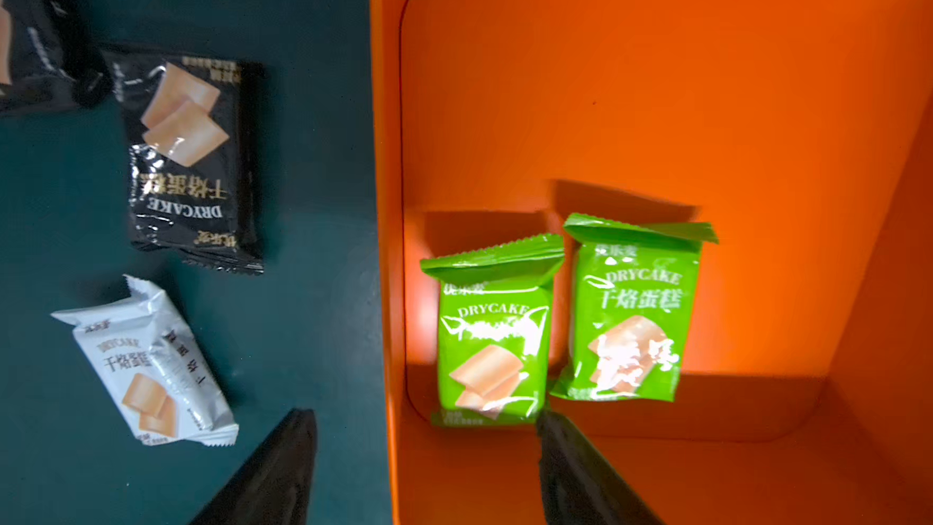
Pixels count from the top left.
* **distance from fingertips to the white packet located at (133,336):** 0.136 metres
* **distance from fingertips to the black cookie packet located at (24,60):** 0.179 metres
* **distance from fingertips to the green packet located at (497,291):** 0.054 metres
